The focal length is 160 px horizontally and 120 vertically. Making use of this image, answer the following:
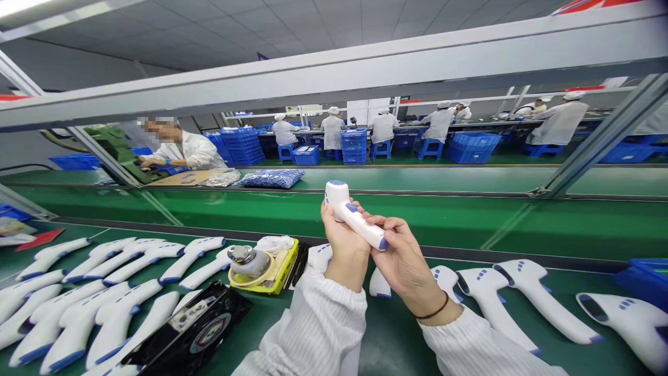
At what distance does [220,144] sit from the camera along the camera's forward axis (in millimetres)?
3912

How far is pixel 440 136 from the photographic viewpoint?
3.173 metres

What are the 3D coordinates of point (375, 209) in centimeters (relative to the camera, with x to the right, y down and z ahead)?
(24.8, 13.2, 84.1)

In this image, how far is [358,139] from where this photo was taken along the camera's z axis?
3091mm

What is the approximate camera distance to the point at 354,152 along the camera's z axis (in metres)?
3.281

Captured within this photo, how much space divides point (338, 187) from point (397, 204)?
0.639m

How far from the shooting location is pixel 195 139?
4.324 feet

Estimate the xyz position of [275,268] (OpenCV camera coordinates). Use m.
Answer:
(-0.111, 0.225, 0.349)

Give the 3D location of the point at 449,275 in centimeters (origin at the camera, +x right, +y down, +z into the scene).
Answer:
(25.0, 23.0, 33.0)

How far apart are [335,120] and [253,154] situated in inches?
91.88

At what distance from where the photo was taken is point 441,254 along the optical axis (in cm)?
40.4

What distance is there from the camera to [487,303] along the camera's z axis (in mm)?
283

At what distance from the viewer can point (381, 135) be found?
3.348 metres

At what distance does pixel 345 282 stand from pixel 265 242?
27.5 cm

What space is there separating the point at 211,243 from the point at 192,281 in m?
0.126

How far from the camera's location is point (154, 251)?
463 millimetres
